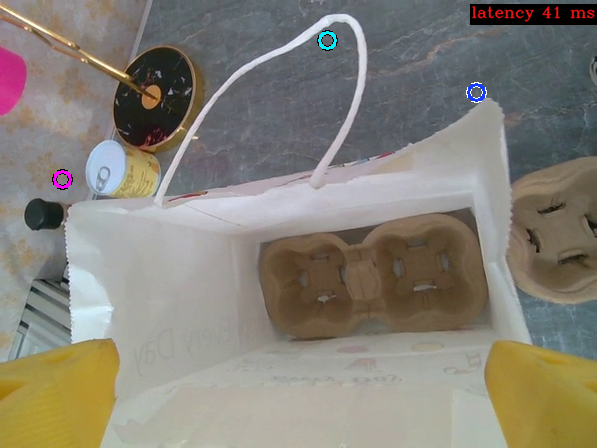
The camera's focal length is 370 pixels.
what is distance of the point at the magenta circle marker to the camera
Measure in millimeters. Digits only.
601
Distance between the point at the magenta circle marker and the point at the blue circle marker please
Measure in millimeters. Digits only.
625
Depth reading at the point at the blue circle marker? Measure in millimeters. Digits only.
376
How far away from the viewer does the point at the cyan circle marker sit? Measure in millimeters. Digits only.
448
